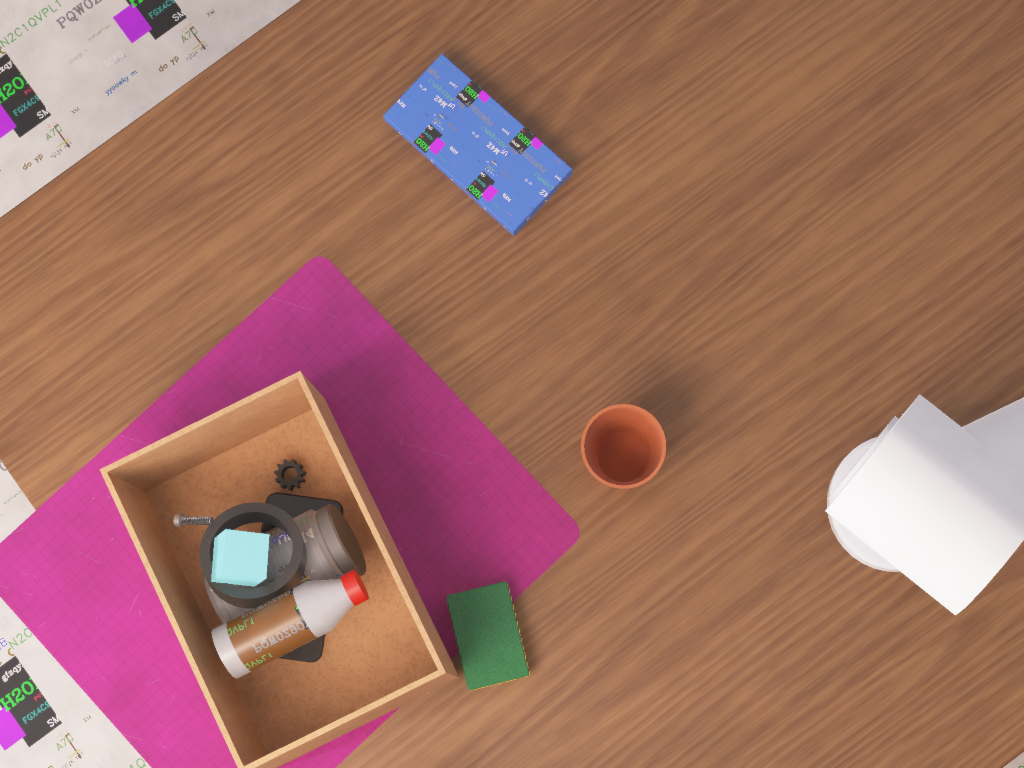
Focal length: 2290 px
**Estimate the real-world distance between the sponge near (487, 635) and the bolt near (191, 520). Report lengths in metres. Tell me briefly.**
About 0.30 m apart.

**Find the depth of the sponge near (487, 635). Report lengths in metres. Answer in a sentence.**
I'd say 2.16 m.

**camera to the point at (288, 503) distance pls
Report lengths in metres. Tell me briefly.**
Around 2.20 m.

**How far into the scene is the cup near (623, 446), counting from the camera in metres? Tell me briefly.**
Roughly 2.20 m from the viewpoint.

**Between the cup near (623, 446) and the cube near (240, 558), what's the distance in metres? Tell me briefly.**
0.40 m or so.

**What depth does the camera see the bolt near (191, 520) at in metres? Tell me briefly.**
2.10 m.

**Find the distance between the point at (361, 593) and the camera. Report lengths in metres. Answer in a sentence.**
I'd estimate 2.05 m.

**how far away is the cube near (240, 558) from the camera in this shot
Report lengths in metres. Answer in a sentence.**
It's roughly 2.04 m from the lens.

